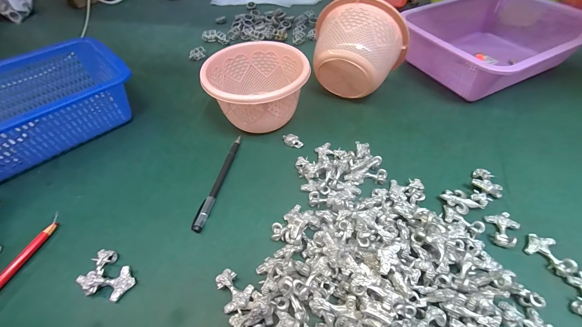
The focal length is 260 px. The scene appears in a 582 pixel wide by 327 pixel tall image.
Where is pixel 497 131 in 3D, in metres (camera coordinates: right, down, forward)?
(0.305, -0.048, 0.383)

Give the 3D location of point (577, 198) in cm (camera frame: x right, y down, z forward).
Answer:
(34.1, 4.2, 30.8)

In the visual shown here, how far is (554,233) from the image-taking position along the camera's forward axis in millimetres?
279

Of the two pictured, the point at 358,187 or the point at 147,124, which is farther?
the point at 147,124

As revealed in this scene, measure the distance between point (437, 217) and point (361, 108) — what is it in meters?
0.22

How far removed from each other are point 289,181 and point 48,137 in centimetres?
32.5

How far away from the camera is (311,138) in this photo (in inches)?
15.27

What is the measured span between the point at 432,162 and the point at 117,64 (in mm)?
473

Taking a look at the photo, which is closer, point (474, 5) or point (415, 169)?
point (415, 169)

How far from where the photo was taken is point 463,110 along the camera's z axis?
0.42m

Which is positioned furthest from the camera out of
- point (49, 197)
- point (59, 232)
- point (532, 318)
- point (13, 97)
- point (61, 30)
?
point (61, 30)

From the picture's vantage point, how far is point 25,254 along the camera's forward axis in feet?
0.89

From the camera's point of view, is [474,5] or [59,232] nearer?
[59,232]

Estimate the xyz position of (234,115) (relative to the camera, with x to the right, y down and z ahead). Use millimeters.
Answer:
(-80, -67, 361)

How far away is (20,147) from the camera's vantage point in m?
0.32

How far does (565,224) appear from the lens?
287mm

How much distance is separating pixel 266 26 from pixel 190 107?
0.30 metres

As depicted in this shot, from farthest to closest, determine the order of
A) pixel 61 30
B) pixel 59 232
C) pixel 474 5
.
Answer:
pixel 61 30 → pixel 474 5 → pixel 59 232

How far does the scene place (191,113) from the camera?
1.436 ft

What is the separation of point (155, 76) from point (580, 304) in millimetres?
657

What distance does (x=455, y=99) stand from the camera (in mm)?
431

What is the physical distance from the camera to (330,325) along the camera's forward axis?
0.720 ft

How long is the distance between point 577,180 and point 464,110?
16.3 centimetres
